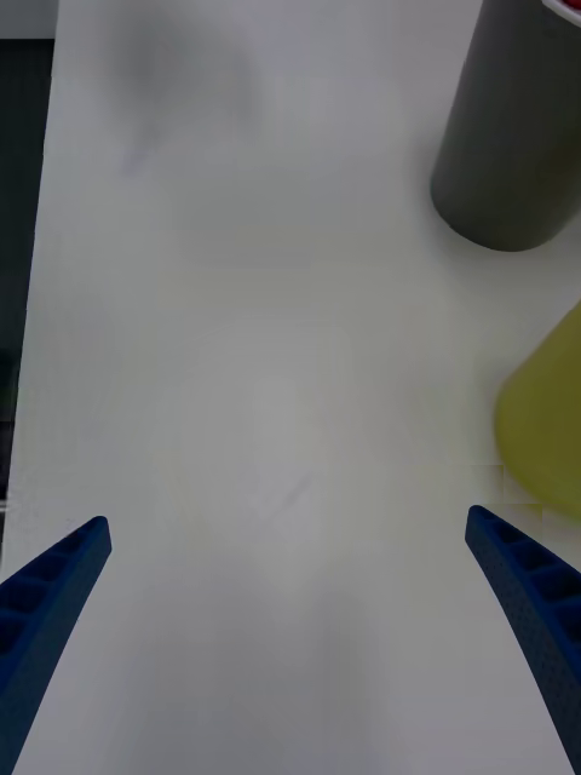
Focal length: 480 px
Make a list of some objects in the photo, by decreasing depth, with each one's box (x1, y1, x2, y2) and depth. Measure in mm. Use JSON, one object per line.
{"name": "dark gray cup", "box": [431, 0, 581, 251], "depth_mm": 426}
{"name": "yellow cup", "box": [494, 303, 581, 518], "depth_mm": 360}

